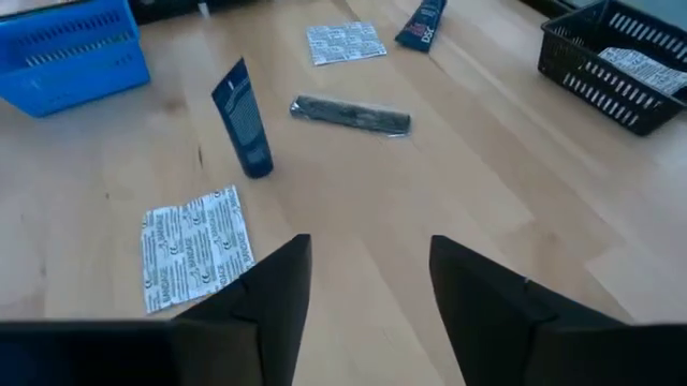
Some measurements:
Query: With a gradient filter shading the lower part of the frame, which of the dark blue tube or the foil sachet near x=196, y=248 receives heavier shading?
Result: the foil sachet
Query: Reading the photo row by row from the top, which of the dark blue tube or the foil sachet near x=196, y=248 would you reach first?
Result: the dark blue tube
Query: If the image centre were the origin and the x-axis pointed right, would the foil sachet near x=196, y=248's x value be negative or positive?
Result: negative
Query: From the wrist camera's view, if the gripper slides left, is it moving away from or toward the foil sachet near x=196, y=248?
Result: toward
